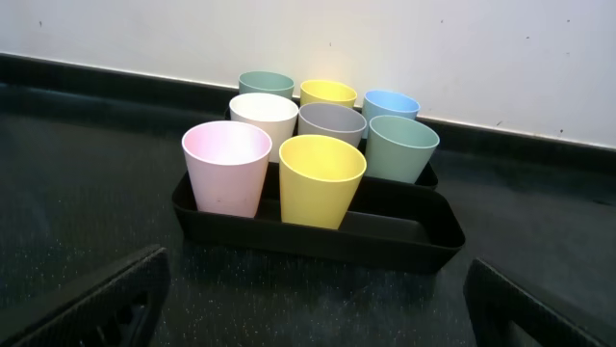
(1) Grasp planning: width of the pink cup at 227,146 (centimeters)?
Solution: About 6.5 centimeters.
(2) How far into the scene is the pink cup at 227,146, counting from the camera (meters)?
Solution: About 0.302 meters.
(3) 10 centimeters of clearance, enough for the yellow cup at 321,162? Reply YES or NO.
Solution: YES.
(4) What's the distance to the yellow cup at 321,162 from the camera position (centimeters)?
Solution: About 30.1 centimeters.
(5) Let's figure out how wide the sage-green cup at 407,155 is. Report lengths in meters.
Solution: About 0.067 meters.
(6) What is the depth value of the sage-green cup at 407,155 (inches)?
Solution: About 12.6 inches.
